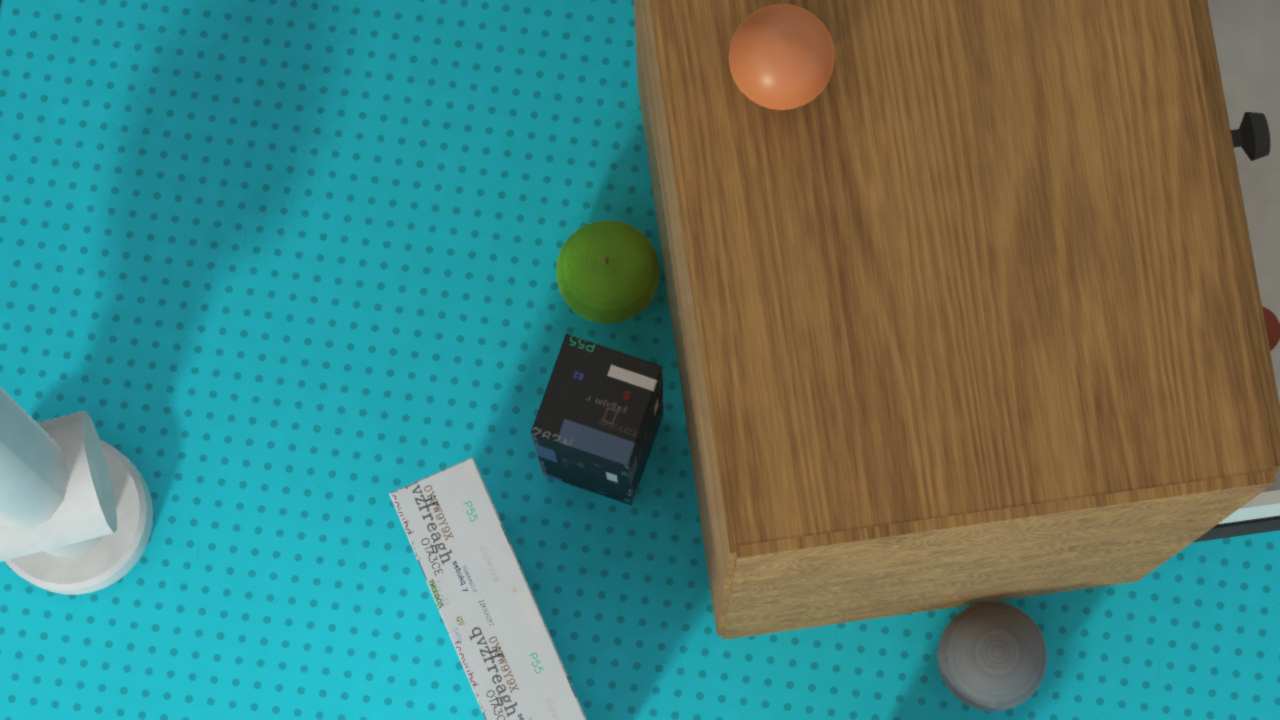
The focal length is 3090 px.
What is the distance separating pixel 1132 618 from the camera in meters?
2.124

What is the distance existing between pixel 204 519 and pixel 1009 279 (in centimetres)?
71.1

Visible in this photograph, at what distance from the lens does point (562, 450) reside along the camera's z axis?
1.986m

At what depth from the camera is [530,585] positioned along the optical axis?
2.133 m

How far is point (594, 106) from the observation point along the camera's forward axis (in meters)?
2.192

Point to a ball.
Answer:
[992, 656]

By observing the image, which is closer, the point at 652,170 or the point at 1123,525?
the point at 1123,525

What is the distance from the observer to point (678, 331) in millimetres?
2027

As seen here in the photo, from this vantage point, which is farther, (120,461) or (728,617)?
(120,461)

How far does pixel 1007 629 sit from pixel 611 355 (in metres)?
0.332

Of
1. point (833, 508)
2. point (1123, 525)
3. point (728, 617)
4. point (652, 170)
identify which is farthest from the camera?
point (652, 170)

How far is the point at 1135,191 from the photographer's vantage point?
65.75 inches

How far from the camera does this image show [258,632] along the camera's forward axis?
2.129 meters

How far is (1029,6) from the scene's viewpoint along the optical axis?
5.542ft

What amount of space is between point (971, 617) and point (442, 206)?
1.548ft

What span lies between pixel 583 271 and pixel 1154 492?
576 mm

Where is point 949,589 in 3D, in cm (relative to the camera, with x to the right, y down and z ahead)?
(19.9, 14.8, 198.9)

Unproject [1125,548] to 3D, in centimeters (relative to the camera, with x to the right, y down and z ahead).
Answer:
(29.6, 11.5, 188.4)
